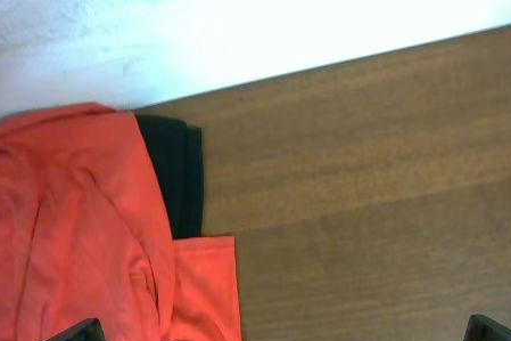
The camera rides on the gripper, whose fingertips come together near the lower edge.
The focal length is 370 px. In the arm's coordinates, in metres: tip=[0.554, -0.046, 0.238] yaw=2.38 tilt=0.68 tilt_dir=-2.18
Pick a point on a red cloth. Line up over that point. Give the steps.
Red cloth: at (52, 252)
Where the gripper would land: (318, 303)
Error right in the image ≈ -0.240 m
Error up in the image ≈ 0.040 m
Image right, in the arm's axes = (cos(yaw), sin(yaw)) = (cos(2.38), sin(2.38)) = (-0.724, 0.690)
Image up, in the arm's axes = (-sin(yaw), cos(yaw)) = (-0.690, -0.724)
Move = error right × image right + error up × image up = -0.240 × (-0.724, 0.690) + 0.040 × (-0.690, -0.724) = (0.146, -0.195) m
Target = tip + move = (0.554, -0.046) + (0.146, -0.195) = (0.700, -0.241) m
Distance to move = √(0.146² + (-0.195)²) = 0.244 m
Lined up to begin with (within 0.02 m)? 0.244 ≥ 0.02, so no
